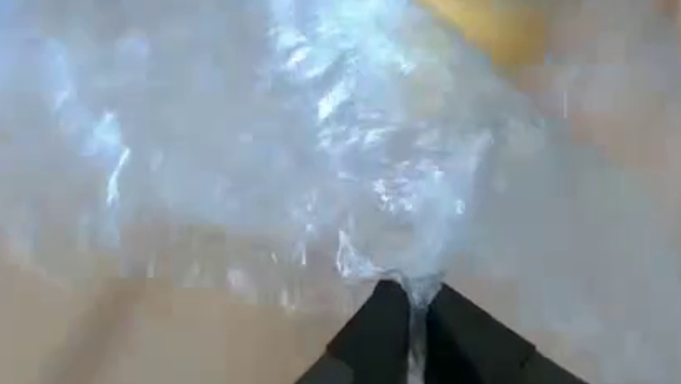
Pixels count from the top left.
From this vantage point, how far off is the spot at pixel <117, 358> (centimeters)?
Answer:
20.8 cm
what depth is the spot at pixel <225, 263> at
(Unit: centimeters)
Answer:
23.2 cm
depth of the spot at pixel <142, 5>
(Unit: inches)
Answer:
10.6 in
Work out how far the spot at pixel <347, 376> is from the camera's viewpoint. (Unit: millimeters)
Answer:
66 mm
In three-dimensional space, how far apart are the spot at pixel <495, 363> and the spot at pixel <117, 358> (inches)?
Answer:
7.1 in
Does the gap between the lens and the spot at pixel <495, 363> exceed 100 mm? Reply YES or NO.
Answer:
NO
